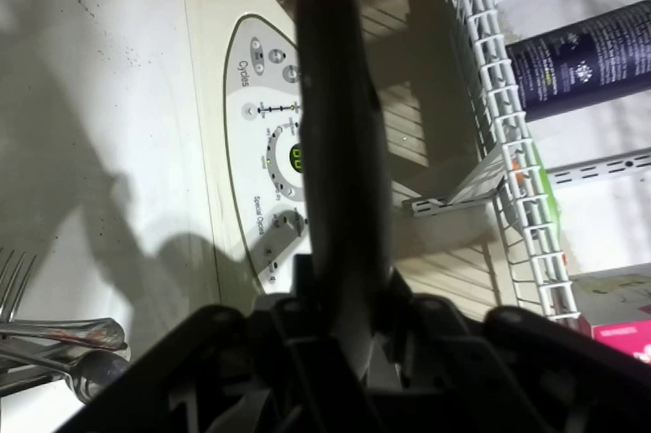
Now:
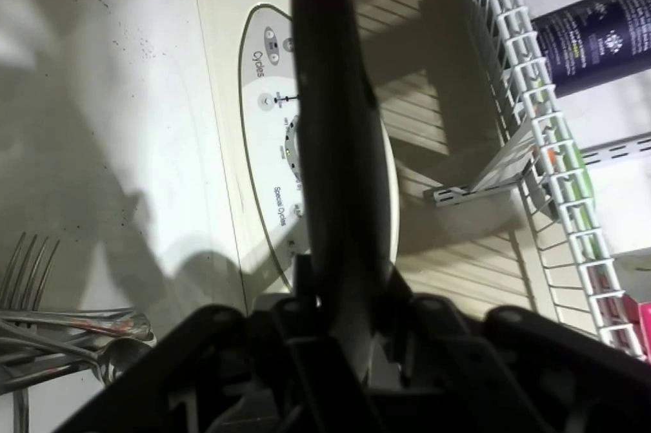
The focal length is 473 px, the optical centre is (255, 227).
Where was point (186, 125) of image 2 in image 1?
[169, 134]
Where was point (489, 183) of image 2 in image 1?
[465, 197]
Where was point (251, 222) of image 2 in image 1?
[230, 230]
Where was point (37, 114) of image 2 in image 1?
[19, 127]
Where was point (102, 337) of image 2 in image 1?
[76, 347]
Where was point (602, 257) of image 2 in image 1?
[562, 279]
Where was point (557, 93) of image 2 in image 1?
[528, 119]
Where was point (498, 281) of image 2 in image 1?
[470, 292]
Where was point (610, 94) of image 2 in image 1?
[583, 116]
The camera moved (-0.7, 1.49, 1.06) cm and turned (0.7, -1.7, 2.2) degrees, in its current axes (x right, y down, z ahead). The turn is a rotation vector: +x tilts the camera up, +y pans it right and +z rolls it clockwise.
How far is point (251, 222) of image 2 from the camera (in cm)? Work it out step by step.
Match in image 1: (230, 230)
Lens distortion: small
With the camera's turn undone = (230, 230) rotated by (-0.7, 1.7, -2.2) degrees = (244, 236)
Disparity in y = 236 - 222 = 14 px
Pixels from centre = 236 - 227 = 9 px
Depth = (focal length * move down - pixels from centre * move ahead) / disparity = (473 * 1.49 - 9 * 1.06) / 14 = (704.77 - 9.54) / 14 = 695.23 / 14 = 49.7 cm
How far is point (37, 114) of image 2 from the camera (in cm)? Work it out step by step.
Match in image 1: (19, 127)
Lens distortion: small
With the camera's turn undone = (19, 127) rotated by (-0.7, 1.7, -2.2) degrees = (33, 143)
Disparity in y = 143 - 114 = 29 px
Pixels from centre = 143 - 227 = -84 px
Depth = (focal length * move down - pixels from centre * move ahead) / disparity = (473 * 1.49 - (-84) * 1.06) / 29 = (704.77 - (-89.04)) / 29 = 793.81 / 29 = 27.4 cm
